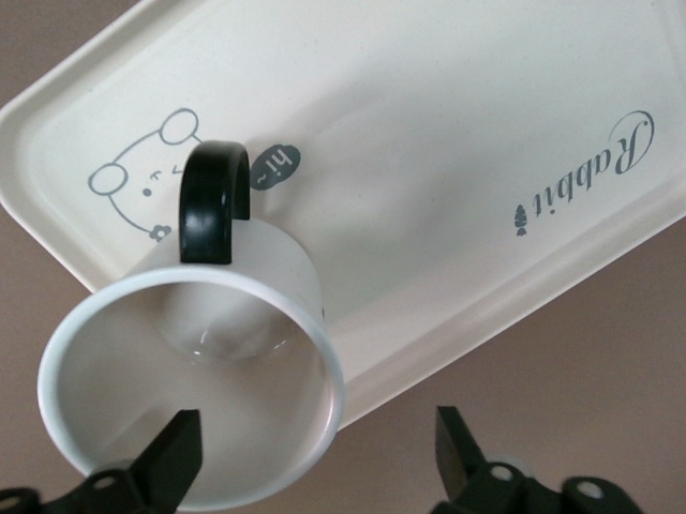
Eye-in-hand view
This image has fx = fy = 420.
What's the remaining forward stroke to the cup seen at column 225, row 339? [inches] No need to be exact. 2 inches.
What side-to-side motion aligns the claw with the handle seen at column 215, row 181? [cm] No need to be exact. Left: 3 centimeters.
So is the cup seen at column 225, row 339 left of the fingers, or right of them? Left.
